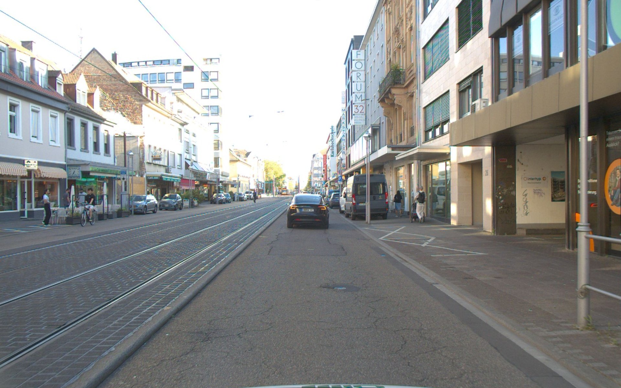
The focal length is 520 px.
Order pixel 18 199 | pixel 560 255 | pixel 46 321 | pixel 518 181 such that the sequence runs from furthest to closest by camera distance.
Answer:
pixel 18 199
pixel 518 181
pixel 560 255
pixel 46 321

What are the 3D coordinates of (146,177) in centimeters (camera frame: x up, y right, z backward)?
(126, -1749, -5407)

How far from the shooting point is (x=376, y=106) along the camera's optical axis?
47.3 metres

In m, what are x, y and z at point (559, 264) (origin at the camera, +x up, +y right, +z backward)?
(-1.39, 4.82, -10.33)

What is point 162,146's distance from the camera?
59863 mm

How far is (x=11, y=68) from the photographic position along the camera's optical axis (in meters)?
31.6

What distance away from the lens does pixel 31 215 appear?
31.7 metres

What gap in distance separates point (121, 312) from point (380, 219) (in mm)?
21762

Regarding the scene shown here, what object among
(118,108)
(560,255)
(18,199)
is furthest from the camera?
(118,108)

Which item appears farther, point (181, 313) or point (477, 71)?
point (477, 71)

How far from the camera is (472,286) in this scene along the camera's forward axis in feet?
27.4

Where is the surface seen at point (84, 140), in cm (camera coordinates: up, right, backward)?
(367, -1751, -3959)

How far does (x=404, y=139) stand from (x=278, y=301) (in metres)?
28.5

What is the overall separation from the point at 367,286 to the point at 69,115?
34.2m

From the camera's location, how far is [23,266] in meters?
10.7

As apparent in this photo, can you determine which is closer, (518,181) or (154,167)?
(518,181)

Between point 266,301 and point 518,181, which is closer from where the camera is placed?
point 266,301

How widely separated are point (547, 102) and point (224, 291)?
7.63m

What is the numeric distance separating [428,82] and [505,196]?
38.3 ft

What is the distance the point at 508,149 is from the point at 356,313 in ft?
42.2

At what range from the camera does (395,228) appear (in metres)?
20.9

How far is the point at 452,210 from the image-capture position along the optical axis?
2364 centimetres

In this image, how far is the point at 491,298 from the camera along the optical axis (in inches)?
289
